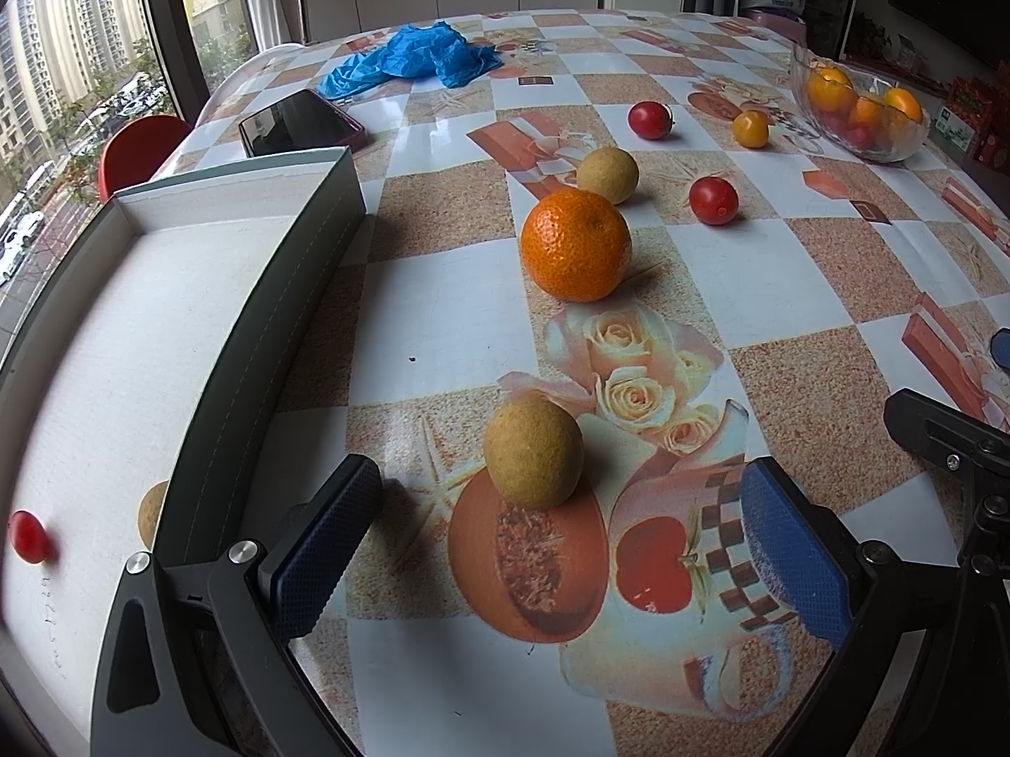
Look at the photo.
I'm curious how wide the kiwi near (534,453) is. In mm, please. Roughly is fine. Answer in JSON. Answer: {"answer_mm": 27}
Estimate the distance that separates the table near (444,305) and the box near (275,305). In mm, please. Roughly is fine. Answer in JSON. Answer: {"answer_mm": 61}
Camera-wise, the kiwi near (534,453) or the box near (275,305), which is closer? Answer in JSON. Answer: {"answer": "kiwi"}
